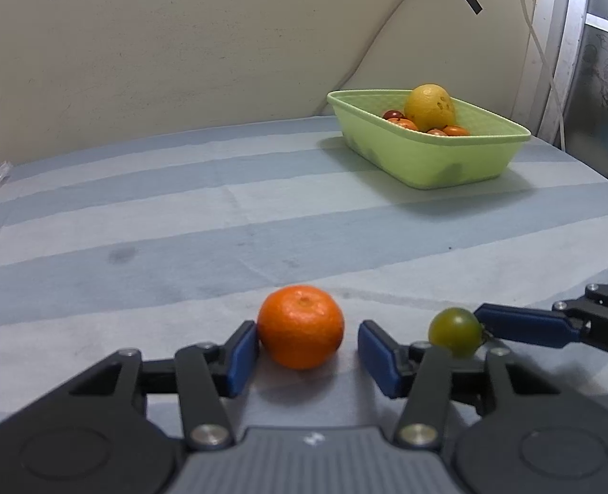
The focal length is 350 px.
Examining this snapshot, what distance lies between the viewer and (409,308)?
18.4 cm

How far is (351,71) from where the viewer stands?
449 mm

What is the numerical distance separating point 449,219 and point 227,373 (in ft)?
0.69

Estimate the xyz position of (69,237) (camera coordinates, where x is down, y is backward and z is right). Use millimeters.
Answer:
(-7, -224, -177)

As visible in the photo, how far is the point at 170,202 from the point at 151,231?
3.9cm

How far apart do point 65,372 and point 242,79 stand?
0.39 meters

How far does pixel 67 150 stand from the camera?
14.57 inches

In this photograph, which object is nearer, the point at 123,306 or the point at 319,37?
the point at 123,306

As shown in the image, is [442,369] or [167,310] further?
[167,310]

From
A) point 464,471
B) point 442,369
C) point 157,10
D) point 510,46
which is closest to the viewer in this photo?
point 464,471

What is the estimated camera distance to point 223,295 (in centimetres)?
18.8

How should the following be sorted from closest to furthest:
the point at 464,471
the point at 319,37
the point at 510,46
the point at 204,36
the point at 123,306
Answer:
the point at 464,471, the point at 123,306, the point at 204,36, the point at 319,37, the point at 510,46

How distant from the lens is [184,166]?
0.32 meters

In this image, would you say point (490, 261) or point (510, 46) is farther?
point (510, 46)

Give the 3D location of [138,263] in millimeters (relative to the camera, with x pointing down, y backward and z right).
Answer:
(11, -205, -104)

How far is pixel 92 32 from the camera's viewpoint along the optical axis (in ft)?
0.98

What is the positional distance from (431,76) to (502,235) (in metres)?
0.37

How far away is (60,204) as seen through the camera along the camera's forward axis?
26.2cm

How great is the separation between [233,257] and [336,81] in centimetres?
34.7

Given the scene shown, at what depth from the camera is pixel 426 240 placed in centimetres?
23.2

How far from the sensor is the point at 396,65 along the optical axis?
0.46m

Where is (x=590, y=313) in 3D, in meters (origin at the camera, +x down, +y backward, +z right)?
(0.031, -0.121, 0.131)

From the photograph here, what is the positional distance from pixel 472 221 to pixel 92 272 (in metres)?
0.28
